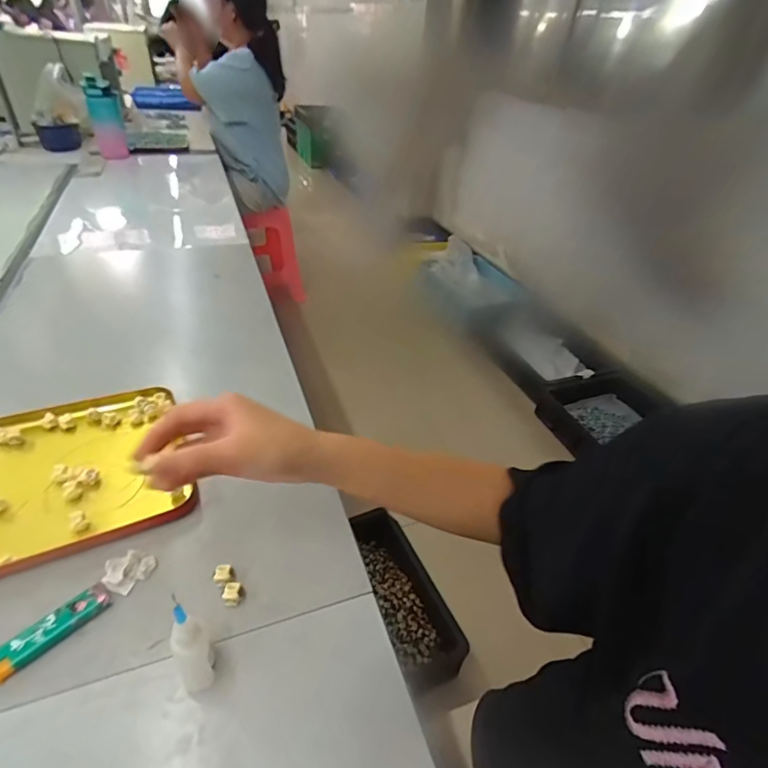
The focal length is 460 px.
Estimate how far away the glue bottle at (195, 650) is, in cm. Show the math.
Endpoints: (172, 594), (207, 689)
Physical span ≈ 6.8 cm
Span in the image = √((207 − 172)² + (689 − 594)²) = 101 px
Distance from the camera = focal length × physical span / span in the image = 460 × 6.8 / 101 = 31.0 cm
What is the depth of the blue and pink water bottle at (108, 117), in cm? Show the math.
Endpoints: (95, 76), (115, 159)
Physical span ≈ 26.3 cm
Span in the image = √((115 − 95)² + (159 − 76)²) = 85 px
Distance from the camera = focal length × physical span / span in the image = 460 × 26.3 / 85 = 142.3 cm
